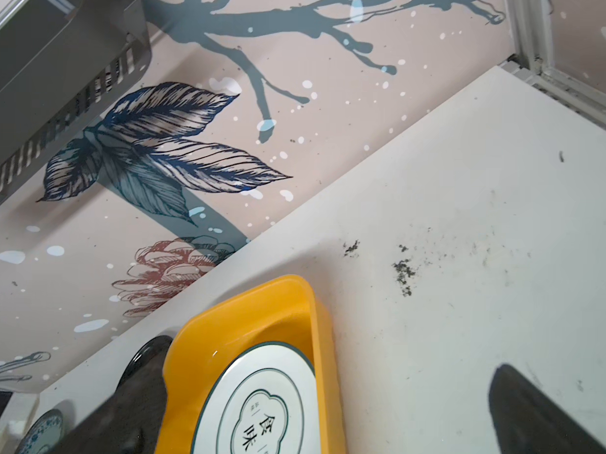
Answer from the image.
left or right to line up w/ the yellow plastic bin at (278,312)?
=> left
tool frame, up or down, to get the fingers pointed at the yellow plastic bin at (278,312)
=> down
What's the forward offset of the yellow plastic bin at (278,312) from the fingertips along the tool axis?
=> 28.7 cm
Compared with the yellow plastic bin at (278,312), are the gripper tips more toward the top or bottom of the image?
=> bottom
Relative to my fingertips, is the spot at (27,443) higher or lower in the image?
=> lower
